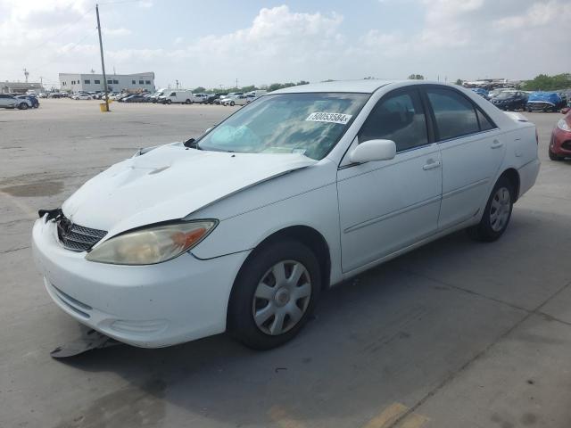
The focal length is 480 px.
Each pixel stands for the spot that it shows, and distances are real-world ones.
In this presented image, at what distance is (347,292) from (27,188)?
20.8 ft

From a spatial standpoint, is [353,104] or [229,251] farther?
[353,104]

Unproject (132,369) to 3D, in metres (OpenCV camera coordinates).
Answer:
(-0.90, 0.92, 2.83)

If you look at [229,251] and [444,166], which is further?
[444,166]

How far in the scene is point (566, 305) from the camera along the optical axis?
3514mm

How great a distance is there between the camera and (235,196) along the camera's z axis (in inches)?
105

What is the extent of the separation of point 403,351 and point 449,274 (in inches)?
54.5

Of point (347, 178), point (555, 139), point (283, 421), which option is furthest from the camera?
point (555, 139)

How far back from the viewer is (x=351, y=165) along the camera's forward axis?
3199 mm

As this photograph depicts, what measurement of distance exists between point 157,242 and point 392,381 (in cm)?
149

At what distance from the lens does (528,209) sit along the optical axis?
621 centimetres

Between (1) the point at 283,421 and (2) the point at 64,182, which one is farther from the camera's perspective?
(2) the point at 64,182

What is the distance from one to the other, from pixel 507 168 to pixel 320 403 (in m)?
3.25

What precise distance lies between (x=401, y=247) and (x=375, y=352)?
1.00 m

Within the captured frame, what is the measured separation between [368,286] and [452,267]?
2.95 ft

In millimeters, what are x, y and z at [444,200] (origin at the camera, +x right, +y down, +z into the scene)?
(1309, -114, 3939)

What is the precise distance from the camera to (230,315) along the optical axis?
2.72 meters

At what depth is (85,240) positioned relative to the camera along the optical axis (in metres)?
2.74

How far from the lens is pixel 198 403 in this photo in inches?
99.3

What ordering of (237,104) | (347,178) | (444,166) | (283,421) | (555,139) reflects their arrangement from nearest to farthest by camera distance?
(283,421) < (347,178) < (444,166) < (555,139) < (237,104)

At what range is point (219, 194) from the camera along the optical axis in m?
2.65

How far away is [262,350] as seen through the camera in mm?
2949

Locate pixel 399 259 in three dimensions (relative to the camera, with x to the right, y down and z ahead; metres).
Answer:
(1.05, 0.43, 4.44)
